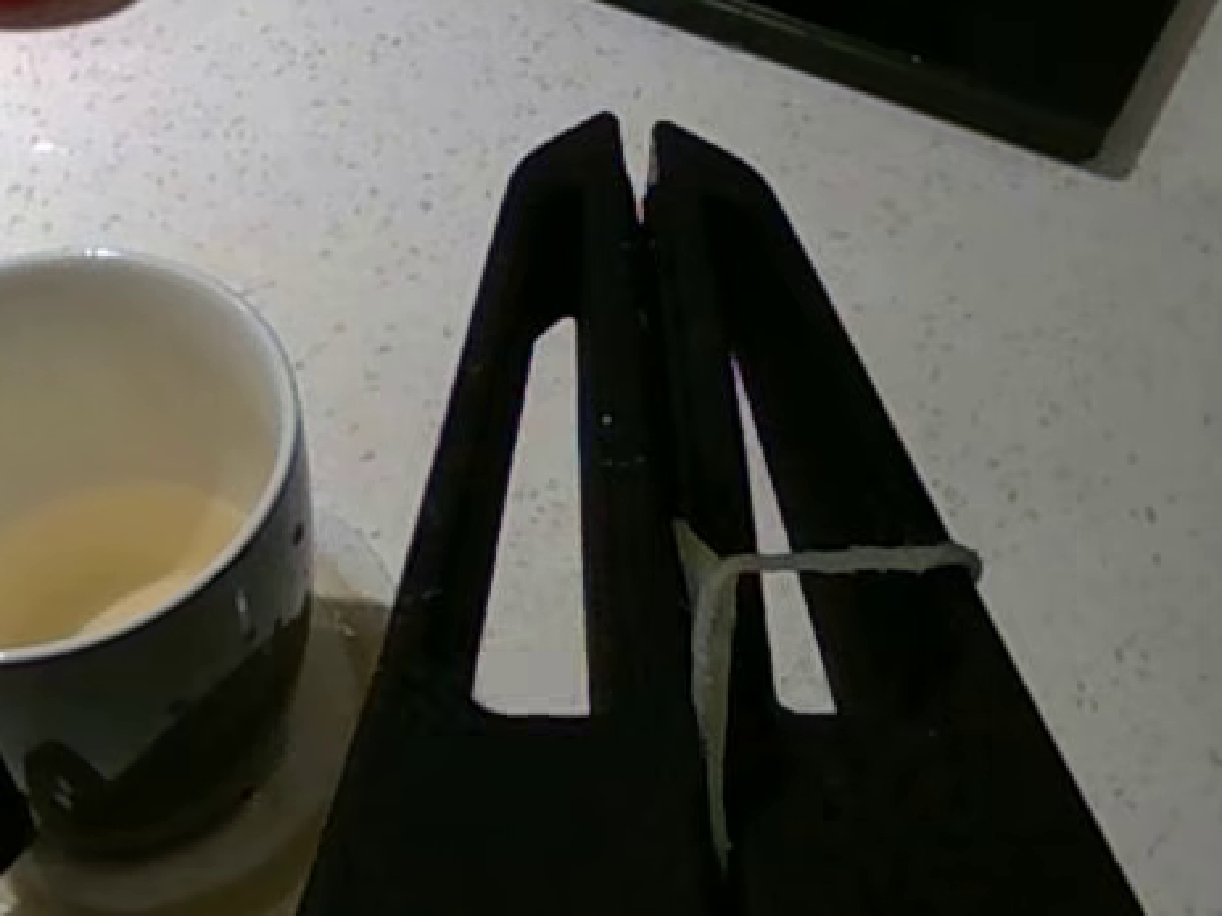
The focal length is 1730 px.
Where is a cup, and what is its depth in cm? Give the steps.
Location: (46, 465)
Endpoints: (32, 256), (55, 850)
Size in the image = √((55 − 32)² + (850 − 256)²) = 594 px
Real size ≈ 11.5 cm
Depth = focal length × real size / size in the image = 1730 × 11.5 / 594 = 33.5 cm
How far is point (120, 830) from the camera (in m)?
0.332
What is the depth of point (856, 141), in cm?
48.1
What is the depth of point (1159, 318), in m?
0.432
